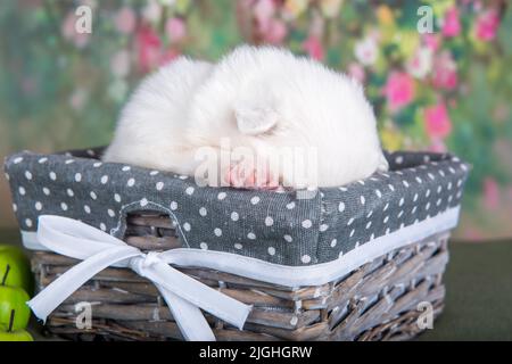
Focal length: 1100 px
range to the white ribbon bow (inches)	27.3
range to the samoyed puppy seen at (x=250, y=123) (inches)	26.2
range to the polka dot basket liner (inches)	25.8
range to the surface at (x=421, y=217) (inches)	29.8
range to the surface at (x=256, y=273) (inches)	25.9
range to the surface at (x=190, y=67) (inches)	30.5
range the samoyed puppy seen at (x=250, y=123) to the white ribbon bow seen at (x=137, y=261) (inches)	4.5
